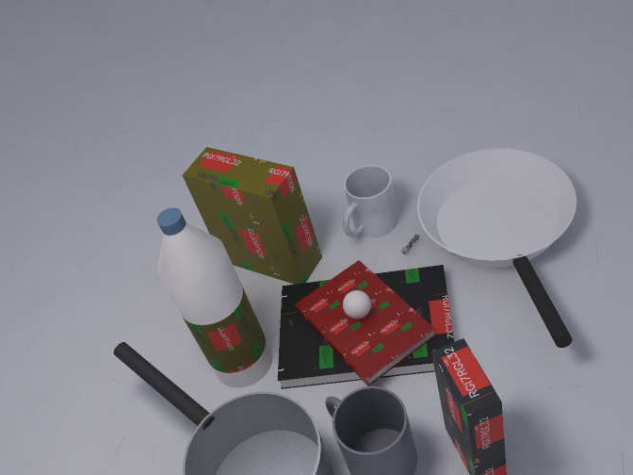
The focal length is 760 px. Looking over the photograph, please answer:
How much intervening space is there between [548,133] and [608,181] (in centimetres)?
15.1

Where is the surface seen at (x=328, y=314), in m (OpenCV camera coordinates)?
(0.017, 0.110, 1.089)

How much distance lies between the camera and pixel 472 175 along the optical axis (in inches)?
49.22

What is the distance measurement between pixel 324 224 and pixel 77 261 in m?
0.441

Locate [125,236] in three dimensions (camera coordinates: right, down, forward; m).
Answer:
(-0.339, -0.002, 1.352)

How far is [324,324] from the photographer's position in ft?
3.536

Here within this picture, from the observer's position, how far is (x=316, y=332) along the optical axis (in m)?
1.092

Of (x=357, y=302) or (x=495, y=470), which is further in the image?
(x=357, y=302)

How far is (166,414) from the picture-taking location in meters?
1.081

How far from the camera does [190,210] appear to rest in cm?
136.1

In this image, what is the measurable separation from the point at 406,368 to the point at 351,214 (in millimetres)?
292

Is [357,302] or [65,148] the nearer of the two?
[357,302]

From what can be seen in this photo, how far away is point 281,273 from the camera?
118.7 centimetres

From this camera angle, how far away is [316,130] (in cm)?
143.8

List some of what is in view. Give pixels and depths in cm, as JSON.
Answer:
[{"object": "pan", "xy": [501, 216], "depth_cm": 119.0}, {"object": "bottle", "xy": [212, 302], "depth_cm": 94.5}, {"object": "ball", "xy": [356, 304], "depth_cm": 104.4}, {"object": "book", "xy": [370, 333], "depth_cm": 105.1}]

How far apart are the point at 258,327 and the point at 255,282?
17.2 cm

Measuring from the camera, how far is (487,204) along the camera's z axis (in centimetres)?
121.2

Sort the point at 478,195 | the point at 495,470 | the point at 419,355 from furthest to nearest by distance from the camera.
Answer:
the point at 478,195, the point at 419,355, the point at 495,470
